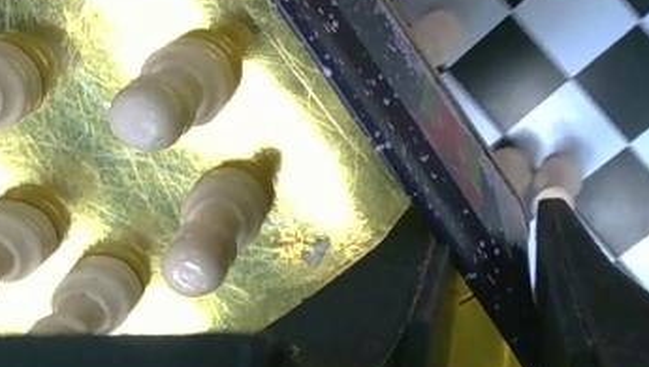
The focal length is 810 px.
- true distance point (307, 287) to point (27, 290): 6 centimetres
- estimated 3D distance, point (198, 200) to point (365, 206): 3 centimetres
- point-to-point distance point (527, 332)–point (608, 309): 3 centimetres
